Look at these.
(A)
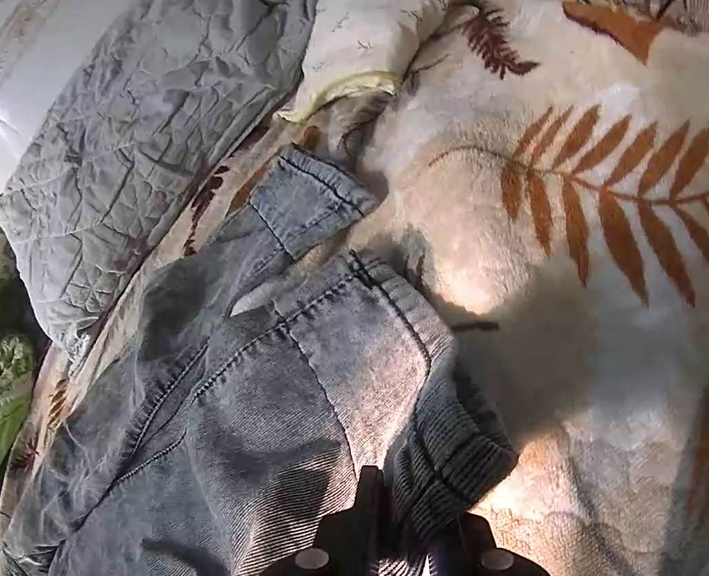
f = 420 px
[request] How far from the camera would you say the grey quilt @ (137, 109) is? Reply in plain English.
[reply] Looks like 43.7 centimetres.
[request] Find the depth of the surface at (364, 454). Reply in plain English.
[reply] Close to 16.0 centimetres.
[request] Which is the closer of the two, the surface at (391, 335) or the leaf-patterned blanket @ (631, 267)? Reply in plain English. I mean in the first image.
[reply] Looks like the leaf-patterned blanket @ (631, 267).
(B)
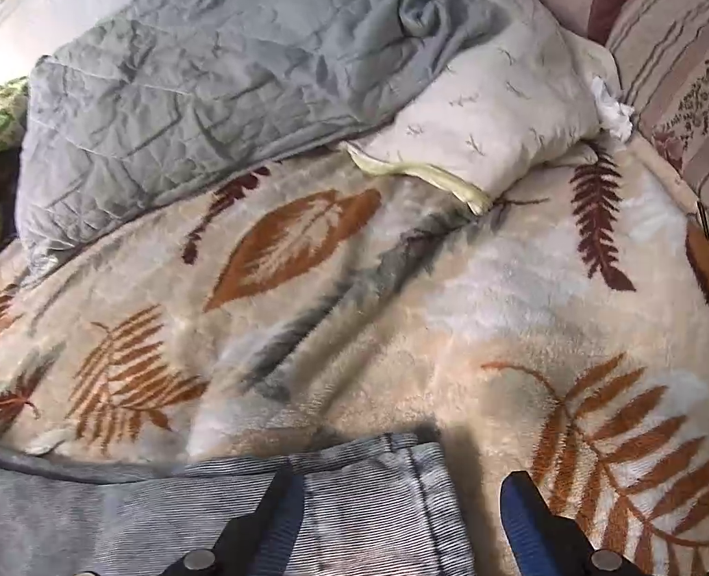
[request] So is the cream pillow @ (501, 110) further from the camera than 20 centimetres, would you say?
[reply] yes
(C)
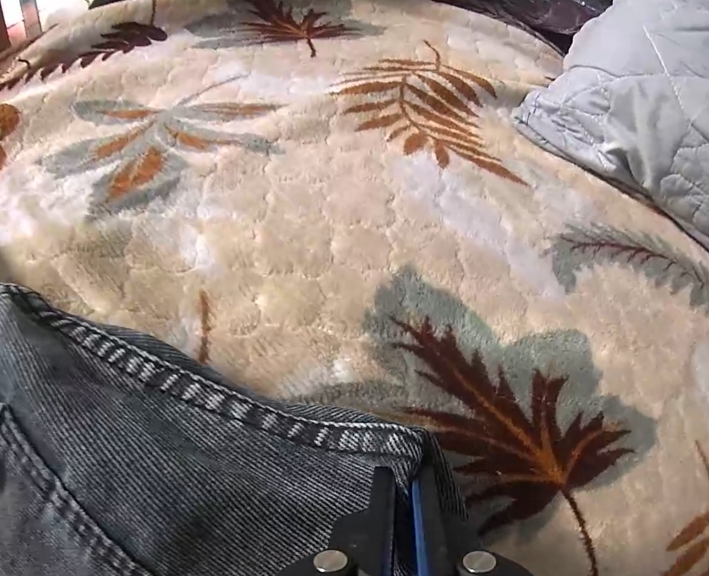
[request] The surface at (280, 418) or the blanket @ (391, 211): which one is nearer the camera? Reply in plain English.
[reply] The surface at (280, 418) is in front.
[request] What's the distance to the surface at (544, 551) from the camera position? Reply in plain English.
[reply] It's 12.9 centimetres away.
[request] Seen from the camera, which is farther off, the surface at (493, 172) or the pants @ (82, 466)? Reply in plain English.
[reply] The surface at (493, 172) is further.
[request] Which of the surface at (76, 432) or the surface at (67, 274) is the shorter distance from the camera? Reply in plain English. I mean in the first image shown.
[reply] Going with the surface at (76, 432).
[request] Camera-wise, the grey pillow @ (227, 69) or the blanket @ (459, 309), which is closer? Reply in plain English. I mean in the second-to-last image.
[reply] The blanket is closer.
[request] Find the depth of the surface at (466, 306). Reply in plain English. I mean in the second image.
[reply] Around 24.7 centimetres.
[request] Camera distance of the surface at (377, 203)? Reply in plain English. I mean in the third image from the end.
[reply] Around 26.0 centimetres.
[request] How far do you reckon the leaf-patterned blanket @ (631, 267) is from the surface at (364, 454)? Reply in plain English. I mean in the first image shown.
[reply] My estimate is 13.2 centimetres.
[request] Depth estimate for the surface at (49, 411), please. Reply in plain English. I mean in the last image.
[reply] The surface at (49, 411) sits about 9.6 centimetres away.
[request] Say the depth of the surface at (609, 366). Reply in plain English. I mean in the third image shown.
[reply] 18.4 centimetres from the camera.
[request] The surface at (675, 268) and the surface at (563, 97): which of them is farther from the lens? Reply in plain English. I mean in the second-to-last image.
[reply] The surface at (563, 97) is the more distant one.
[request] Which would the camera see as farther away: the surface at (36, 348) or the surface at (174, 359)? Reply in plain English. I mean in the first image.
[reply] The surface at (36, 348), by depth.
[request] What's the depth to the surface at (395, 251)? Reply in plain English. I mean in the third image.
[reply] 20.1 centimetres, roughly.
